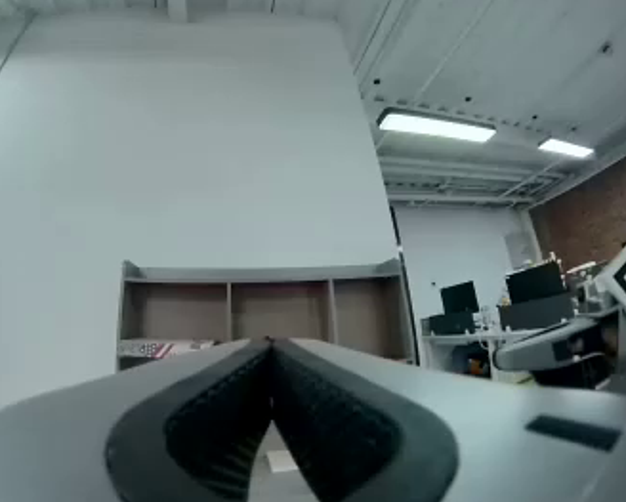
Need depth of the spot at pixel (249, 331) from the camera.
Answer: about 36.9 in
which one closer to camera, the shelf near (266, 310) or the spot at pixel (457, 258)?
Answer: the shelf near (266, 310)
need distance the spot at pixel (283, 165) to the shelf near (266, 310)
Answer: about 22.9 in
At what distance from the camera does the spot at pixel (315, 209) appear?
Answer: about 44.6 in
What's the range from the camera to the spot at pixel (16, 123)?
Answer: about 33.2 in
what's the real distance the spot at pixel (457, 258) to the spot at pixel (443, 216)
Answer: about 26.8 in
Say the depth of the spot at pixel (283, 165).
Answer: about 45.1 in
